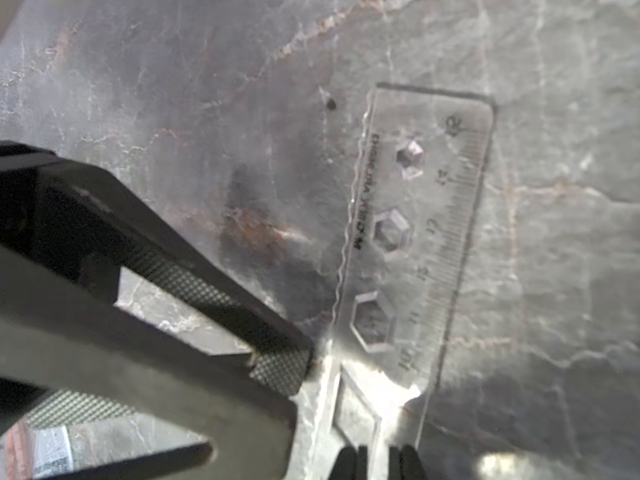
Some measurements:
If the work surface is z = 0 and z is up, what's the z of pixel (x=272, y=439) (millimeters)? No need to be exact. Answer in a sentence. Measured up from the work surface, pixel (x=272, y=439) is at 31 mm.
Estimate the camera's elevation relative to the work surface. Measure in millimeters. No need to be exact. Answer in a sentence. The camera is 88 mm above the work surface.
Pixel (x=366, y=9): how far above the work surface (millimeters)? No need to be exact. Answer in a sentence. Relative to the work surface, the height of pixel (x=366, y=9) is 0 mm.
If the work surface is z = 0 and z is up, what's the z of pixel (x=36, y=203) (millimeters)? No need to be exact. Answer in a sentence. Measured up from the work surface, pixel (x=36, y=203) is at 51 mm.
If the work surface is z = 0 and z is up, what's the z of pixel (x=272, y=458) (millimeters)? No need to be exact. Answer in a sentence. Pixel (x=272, y=458) is 30 mm above the work surface.
